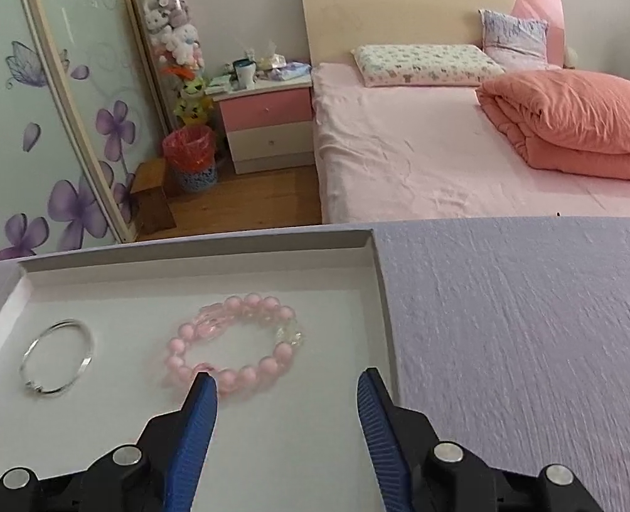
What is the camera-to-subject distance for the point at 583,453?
158 mm

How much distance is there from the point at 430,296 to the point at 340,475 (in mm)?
139

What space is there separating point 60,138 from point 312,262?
4.391 ft

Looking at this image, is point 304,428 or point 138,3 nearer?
point 304,428

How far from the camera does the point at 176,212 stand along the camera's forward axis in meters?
1.764

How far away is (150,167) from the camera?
5.592ft

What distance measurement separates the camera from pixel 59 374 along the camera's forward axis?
0.228 m

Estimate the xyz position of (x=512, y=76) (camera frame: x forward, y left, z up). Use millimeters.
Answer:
(1057, -657, 596)

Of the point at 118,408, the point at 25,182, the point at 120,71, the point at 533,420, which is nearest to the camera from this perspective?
the point at 533,420

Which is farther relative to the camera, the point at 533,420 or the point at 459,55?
the point at 459,55

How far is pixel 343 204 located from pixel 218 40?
1.474m

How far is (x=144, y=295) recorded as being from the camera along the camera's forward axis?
0.283 m

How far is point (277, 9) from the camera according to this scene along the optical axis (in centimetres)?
171.1

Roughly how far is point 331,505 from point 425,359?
104 mm

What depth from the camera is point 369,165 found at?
3.373ft

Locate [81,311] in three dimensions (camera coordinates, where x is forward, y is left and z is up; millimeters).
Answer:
(276, 192, -44)

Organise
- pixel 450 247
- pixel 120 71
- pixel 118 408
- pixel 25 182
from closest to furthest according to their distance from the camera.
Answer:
pixel 118 408
pixel 450 247
pixel 25 182
pixel 120 71

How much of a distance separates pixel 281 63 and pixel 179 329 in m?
1.834

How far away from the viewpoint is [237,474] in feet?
0.576

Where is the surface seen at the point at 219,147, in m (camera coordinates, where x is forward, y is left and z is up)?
(1.998, 0.506, 0.592)

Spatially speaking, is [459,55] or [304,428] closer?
[304,428]

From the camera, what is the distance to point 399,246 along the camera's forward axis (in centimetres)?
30.4

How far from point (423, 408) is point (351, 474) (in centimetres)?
5.5
